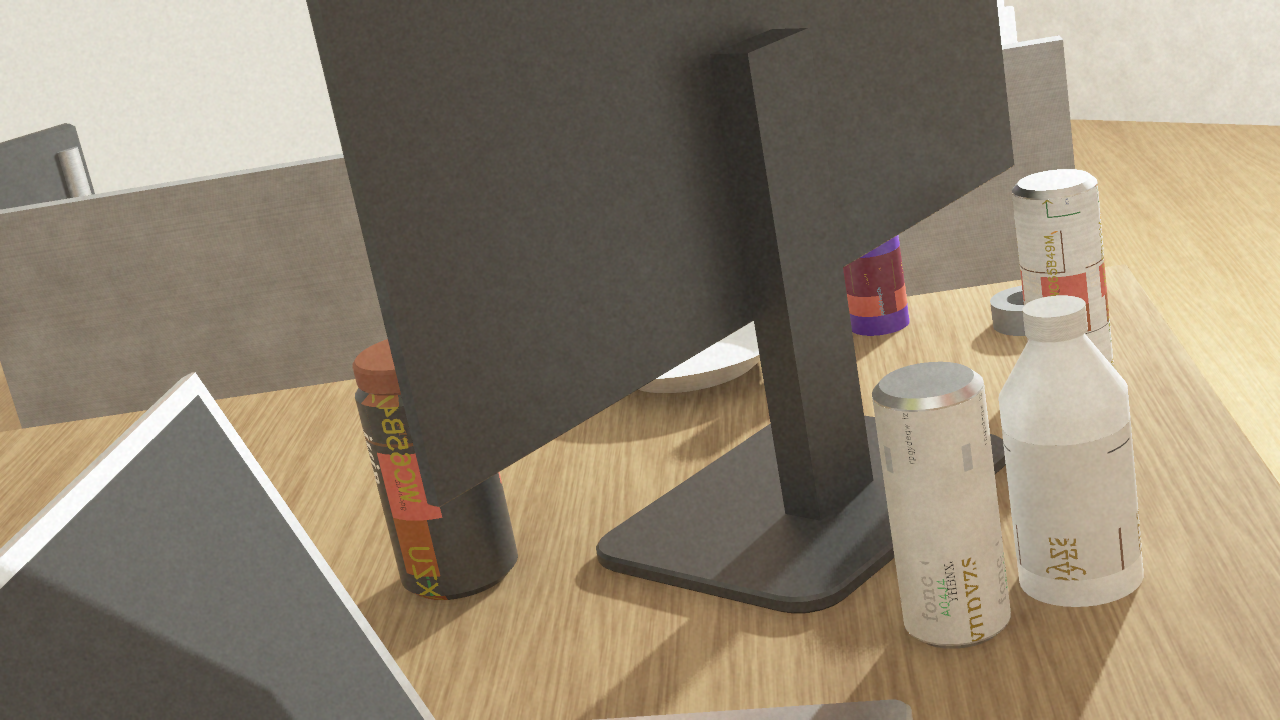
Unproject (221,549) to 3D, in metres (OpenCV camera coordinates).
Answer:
(-0.181, 0.082, 0.744)

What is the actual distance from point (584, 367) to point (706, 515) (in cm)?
19.0

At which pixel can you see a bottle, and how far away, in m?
(1070, 463), 0.835 m

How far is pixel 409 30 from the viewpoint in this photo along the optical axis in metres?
0.754

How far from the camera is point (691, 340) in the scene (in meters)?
0.920

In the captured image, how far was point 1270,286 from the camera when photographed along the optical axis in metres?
3.285

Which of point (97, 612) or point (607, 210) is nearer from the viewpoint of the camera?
point (97, 612)

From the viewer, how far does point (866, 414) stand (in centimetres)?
113.9

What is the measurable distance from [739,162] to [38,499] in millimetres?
635

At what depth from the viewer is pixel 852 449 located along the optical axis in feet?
3.276

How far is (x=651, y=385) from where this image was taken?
1221 millimetres

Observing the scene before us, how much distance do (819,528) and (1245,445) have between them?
25.4 cm

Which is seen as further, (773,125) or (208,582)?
(773,125)

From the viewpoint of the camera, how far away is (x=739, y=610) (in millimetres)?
921

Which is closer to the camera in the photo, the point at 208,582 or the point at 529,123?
the point at 208,582

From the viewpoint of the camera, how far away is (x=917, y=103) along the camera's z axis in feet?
3.487

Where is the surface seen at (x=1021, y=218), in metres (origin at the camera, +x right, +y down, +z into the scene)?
(0.242, -0.090, 1.093)

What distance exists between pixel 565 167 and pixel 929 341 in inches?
18.98
